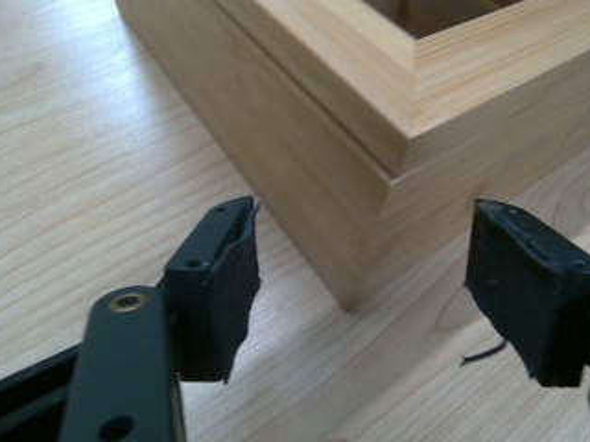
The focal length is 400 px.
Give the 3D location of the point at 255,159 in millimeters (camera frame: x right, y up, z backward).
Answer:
(-15, 24, -157)

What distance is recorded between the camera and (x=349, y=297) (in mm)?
138

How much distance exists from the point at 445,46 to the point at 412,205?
1.60 inches

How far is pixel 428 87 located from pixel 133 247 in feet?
0.410

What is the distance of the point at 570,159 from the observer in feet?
0.638

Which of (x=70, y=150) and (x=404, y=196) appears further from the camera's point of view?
(x=70, y=150)

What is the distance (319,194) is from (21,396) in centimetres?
8.3

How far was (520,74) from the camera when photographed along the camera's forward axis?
9.2 cm

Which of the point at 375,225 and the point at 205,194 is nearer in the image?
the point at 375,225

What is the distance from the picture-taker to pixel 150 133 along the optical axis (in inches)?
7.72

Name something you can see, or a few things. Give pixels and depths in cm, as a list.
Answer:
- lid [377, 63]: 9.1 cm

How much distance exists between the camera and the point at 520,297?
77 mm

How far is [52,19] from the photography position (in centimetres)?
24.7

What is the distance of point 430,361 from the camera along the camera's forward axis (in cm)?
13.8

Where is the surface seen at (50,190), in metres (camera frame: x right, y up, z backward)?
(-0.102, 0.013, -0.176)

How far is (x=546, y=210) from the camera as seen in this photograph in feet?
0.578

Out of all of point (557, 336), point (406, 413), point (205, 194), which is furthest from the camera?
point (205, 194)

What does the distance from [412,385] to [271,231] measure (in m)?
0.079
